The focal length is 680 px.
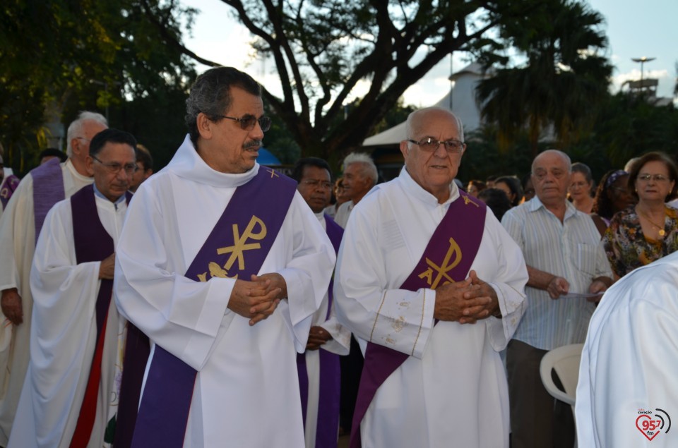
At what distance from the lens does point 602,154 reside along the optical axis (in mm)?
34750

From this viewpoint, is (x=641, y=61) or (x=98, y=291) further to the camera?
(x=641, y=61)

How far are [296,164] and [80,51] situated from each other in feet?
28.5

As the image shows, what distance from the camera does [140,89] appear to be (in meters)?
24.4

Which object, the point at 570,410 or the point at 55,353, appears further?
the point at 570,410

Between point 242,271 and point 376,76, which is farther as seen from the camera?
point 376,76

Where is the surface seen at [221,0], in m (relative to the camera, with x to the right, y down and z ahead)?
(-2.52, -4.80, 14.65)

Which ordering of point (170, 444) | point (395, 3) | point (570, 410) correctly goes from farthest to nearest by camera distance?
point (395, 3) > point (570, 410) > point (170, 444)

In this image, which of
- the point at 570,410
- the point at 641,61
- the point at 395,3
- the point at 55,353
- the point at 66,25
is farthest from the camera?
the point at 641,61

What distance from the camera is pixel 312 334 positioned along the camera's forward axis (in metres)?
4.39

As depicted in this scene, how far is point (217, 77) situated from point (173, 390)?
142 cm

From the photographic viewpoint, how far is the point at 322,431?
181 inches

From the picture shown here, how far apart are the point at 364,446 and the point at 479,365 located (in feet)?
2.48

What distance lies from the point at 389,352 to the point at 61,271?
205 centimetres

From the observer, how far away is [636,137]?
101 feet

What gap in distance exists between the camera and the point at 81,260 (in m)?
4.30

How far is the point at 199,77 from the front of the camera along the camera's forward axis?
316cm

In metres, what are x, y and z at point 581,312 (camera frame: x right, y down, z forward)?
(1.80, 0.65, 5.07)

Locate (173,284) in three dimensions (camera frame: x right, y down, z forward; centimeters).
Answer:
(-71, 26, 293)

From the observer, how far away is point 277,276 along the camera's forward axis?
308cm

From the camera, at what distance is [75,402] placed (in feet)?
13.5

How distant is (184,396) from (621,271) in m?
3.29

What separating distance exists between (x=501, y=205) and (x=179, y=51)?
10.7 m
